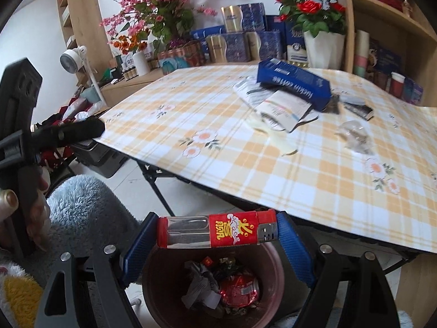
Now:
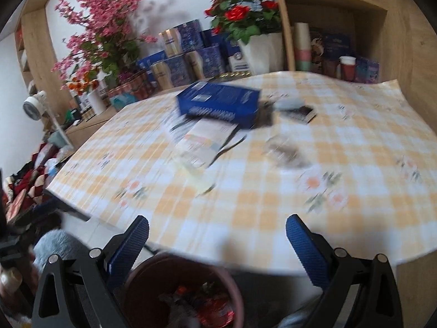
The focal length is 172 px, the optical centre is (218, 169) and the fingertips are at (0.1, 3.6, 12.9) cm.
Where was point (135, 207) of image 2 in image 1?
[208, 156]
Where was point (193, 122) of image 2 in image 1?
[269, 92]
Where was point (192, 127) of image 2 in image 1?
[270, 95]
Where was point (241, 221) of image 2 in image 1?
[325, 186]
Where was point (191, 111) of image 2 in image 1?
[274, 79]
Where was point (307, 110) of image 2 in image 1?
[368, 109]
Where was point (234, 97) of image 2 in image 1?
[310, 79]
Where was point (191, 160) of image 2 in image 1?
[271, 123]
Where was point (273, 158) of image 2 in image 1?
[348, 139]
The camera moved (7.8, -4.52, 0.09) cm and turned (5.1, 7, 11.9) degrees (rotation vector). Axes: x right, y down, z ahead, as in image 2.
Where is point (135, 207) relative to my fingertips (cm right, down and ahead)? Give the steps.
Match in image 1: (208, 156)
Lens distortion: too large to triangulate
Depth ≈ 22.7 cm
Right of the camera ≈ -12.1 cm
Down from the camera ≈ 5.5 cm
Offset = (right, down, depth) - fingertips = (-12.1, 5.5, 22.7) - (0.1, 3.6, 12.9) = (-12.2, 1.9, 9.8) cm
Between the fingers? no
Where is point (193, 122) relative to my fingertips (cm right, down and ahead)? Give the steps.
Match in image 1: (269, 92)
Lens distortion: too large to triangulate
Depth ≈ 31.8 cm
Right of the camera ≈ -4.7 cm
Down from the camera ≈ -8.9 cm
Offset = (right, down, depth) - fingertips = (-4.7, -8.9, 31.8) - (0.1, 3.6, 12.9) = (-4.8, -12.5, 18.9) cm
Between the fingers? no
